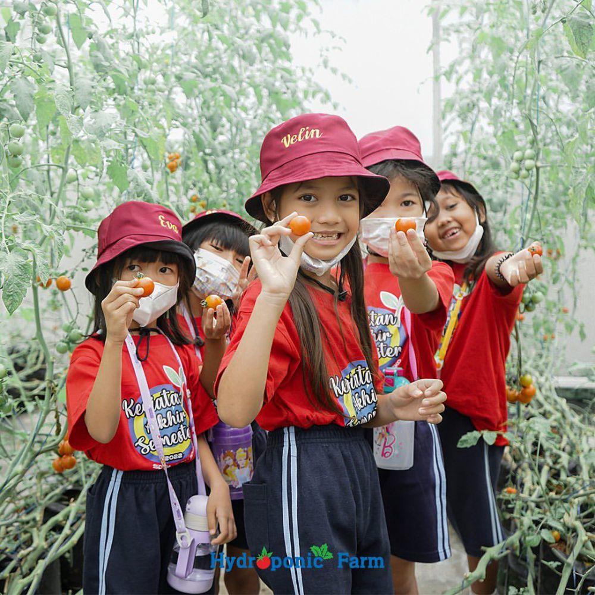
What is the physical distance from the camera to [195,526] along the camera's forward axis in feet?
4.75

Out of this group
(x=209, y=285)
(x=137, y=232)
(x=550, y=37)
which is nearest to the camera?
(x=137, y=232)

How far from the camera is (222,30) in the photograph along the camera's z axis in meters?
2.52

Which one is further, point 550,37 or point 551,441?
point 550,37

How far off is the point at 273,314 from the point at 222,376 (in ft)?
0.52

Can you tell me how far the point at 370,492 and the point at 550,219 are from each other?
1.94 metres

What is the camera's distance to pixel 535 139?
1706 millimetres

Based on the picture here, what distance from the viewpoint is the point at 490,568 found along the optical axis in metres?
2.07

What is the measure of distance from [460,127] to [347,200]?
221 centimetres

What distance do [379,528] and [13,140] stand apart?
4.10 ft

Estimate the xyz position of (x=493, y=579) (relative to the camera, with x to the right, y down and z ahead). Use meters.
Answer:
(0.66, 0.95, 2.08)

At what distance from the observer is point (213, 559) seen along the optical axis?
4.90ft

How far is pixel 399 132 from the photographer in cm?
177

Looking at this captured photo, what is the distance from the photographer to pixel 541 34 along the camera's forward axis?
1.44m

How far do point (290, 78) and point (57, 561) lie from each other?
202cm

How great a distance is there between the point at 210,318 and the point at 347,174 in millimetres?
545

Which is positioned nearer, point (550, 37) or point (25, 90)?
point (25, 90)

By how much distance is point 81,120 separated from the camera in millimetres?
1321

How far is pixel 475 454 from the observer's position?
6.30 feet

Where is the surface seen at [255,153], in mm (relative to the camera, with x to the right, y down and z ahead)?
(-190, -653, 2787)

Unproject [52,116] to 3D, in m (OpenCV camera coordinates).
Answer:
(-0.58, -0.43, 1.46)

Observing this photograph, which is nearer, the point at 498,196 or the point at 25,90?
the point at 25,90

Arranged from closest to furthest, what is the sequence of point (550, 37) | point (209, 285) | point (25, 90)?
point (25, 90)
point (209, 285)
point (550, 37)
